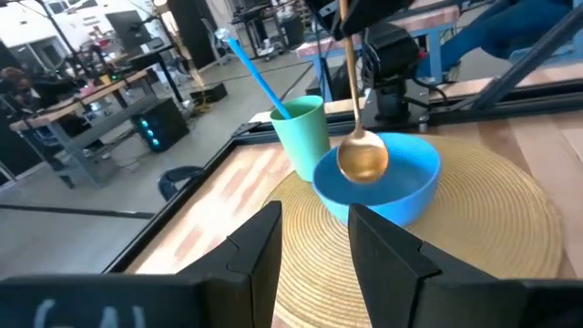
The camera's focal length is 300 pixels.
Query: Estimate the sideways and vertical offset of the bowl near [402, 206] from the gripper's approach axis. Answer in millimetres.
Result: Aligning the claw with the bowl near [402, 206] in the gripper's frame takes 97 millimetres to the right and 81 millimetres down.
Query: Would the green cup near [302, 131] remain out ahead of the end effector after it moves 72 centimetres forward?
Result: Nope.
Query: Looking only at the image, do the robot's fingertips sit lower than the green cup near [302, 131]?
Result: Yep.
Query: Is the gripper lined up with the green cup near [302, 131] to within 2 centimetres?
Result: Nope.
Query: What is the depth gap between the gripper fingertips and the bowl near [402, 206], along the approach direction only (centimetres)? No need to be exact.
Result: 17 centimetres in the pointing direction.
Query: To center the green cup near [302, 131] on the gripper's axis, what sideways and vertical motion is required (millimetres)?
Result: It's 2 millimetres to the right and 43 millimetres down.
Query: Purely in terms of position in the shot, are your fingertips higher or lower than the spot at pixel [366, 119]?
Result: The fingertips are lower in the shot.
